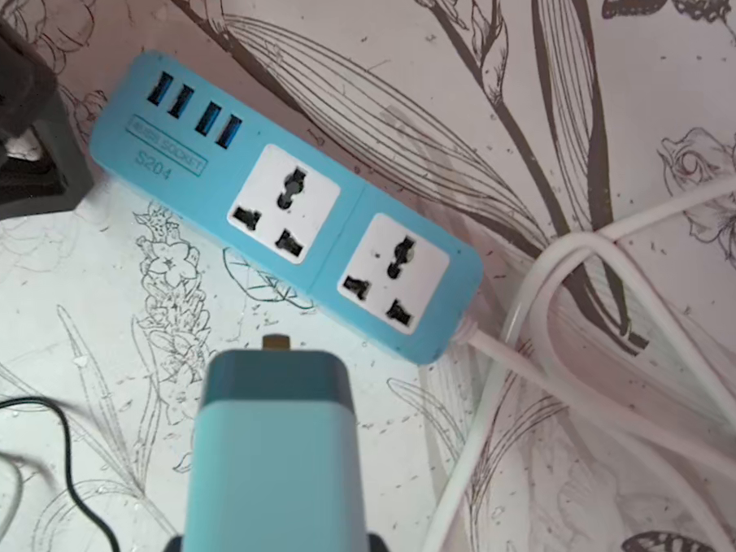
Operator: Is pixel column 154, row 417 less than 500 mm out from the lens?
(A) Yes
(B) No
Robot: (A) Yes
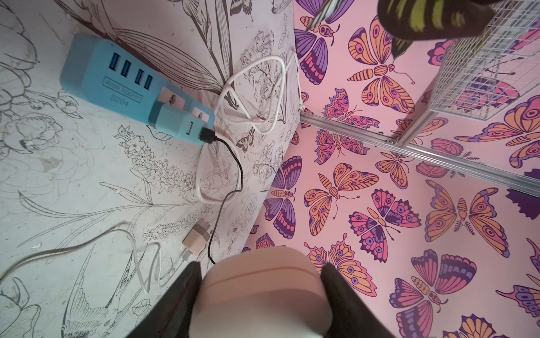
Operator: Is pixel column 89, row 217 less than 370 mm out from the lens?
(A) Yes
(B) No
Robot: (A) Yes
